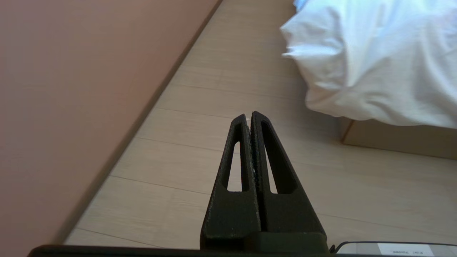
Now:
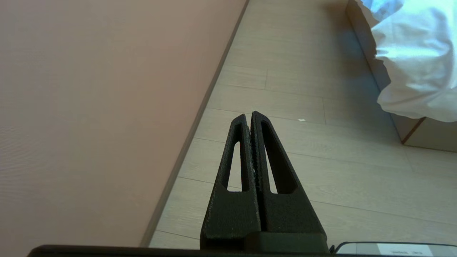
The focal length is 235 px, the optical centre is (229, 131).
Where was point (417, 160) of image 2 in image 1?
[353, 159]
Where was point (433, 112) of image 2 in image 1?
[344, 111]
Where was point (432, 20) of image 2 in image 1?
[329, 19]
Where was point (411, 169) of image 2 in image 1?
[344, 168]
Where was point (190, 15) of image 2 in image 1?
[115, 15]
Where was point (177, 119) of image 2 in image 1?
[106, 118]
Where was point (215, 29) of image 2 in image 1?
[163, 30]
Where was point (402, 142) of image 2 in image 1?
[341, 141]
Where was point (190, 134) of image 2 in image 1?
[129, 133]
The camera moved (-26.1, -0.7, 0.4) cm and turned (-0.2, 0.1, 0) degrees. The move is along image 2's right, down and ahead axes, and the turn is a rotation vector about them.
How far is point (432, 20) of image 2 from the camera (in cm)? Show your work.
Same point in image 1: (329, 19)
Lens distortion: small
Without the rotation = (329, 19) rotated by (0.2, -0.1, 0) degrees = (329, 18)
Shift in x = 329 - 432 = -103 px
Pixels from centre = 329 - 229 = 100 px
Depth = (focal length × move right - pixels from centre × move ahead) / shift = (235 × (-26.1) - 100 × 0.4) / (-103) = (-6133.5 - 40) / (-103) = -6173.5 / (-103) = 59.9 cm
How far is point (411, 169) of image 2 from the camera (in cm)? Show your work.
Same point in image 1: (344, 168)
Lens distortion: small
Without the rotation = (344, 168) rotated by (0.2, -0.1, 0) degrees = (343, 167)
Shift in x = 343 - 411 = -68 px
Pixels from centre = 343 - 229 = 114 px
Depth = (focal length × move right - pixels from centre × move ahead) / shift = (235 × (-26.1) - 114 × 0.4) / (-68) = (-6133.5 - 45.6) / (-68) = -6179.1 / (-68) = 90.9 cm
